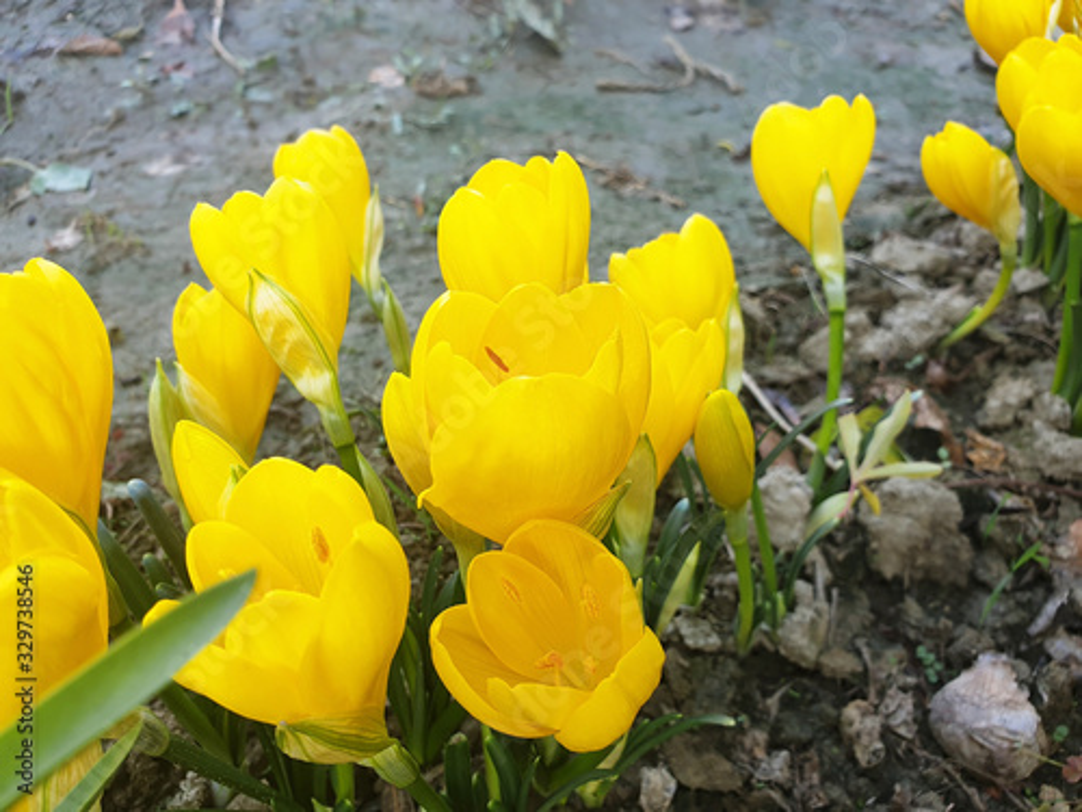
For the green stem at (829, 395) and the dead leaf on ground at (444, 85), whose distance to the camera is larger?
The dead leaf on ground.

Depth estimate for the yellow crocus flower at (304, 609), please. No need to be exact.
20cm.

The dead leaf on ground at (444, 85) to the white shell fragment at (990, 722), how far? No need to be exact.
30cm.

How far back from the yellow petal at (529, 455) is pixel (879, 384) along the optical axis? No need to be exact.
18cm.

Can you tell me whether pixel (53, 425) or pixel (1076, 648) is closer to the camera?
Pixel (53, 425).

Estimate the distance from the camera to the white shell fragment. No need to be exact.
30cm.

